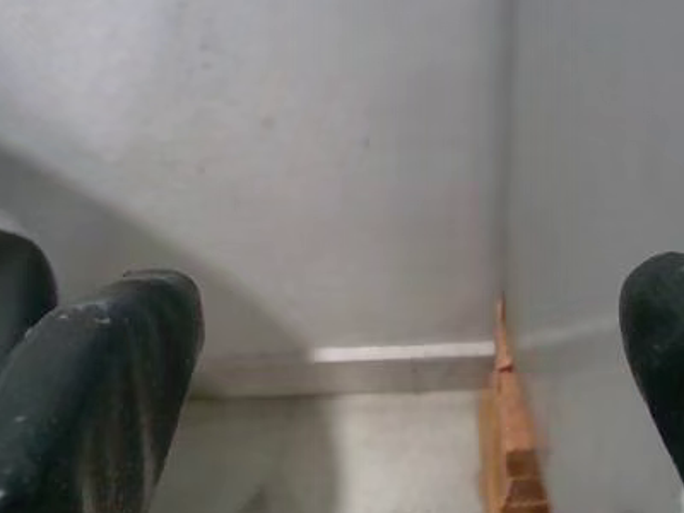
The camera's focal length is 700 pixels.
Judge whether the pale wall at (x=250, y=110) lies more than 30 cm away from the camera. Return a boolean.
True

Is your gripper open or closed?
It is open, with a wide gap between the fingers.

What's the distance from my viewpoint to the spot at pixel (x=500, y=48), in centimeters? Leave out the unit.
60.1

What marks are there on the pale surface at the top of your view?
It has a few small, faint dark specks.

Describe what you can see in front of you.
Dark fingertips show at the left and right edges of the view, in front of plain pale grey surfaces that meet at a vertical corner. A bright strip runs across the lower part of the back surface, with a lighter area below it. An orange-brown, ridged object stands along the lower right, and a shadow falls across the left side.

